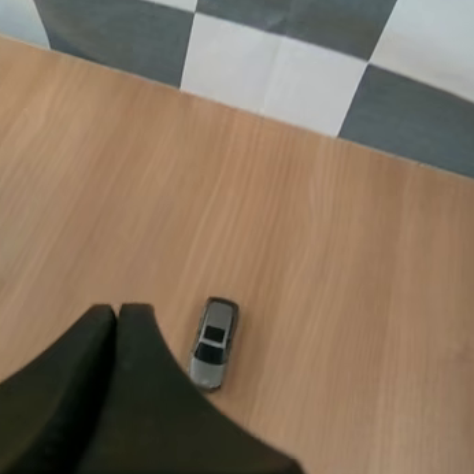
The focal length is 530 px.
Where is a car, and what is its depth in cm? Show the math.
Pixel: (208, 359)
Opposite edges: (195, 339), (230, 348)
Span in pixels = √((230 - 195)² + (348 - 339)²) = 36 px
Real span ≈ 2.5 cm
Depth = focal length · real span / span in pixels = 530 · 2.5 / 36 = 36.8 cm
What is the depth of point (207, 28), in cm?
47.6
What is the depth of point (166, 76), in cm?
51.9
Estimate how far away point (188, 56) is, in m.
0.500
